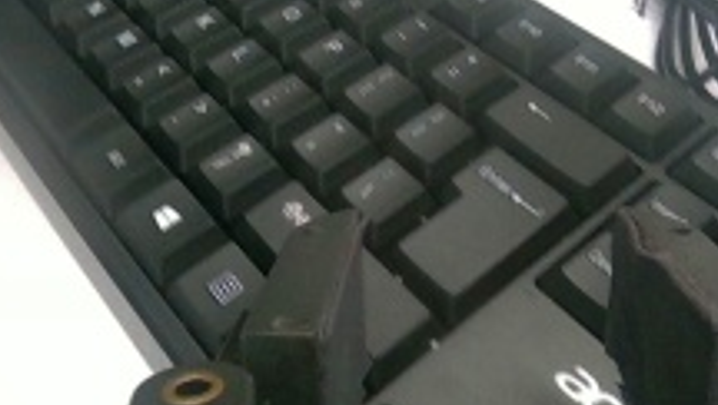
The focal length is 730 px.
[INFO] closest to lens, the point at (310, 21) or the point at (443, 141): the point at (443, 141)
[INFO] camera range to the point at (1, 54): 8.0 inches
[INFO] the point at (214, 283) or the point at (207, 117) farther away: the point at (207, 117)
